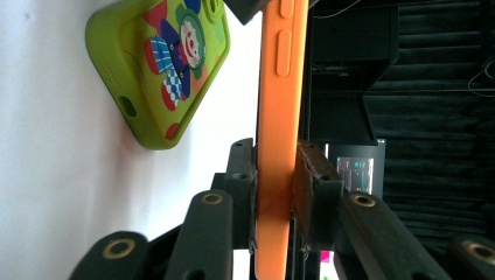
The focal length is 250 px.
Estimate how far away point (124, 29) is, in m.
0.106
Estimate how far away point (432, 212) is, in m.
1.964
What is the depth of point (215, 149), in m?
0.253
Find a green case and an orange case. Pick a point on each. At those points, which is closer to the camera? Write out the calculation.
Green case: at (159, 40), depth ≈ 13.3 cm
Orange case: at (286, 12), depth ≈ 7.2 cm
Comparison: 7.2 < 13.3
Answer: orange case
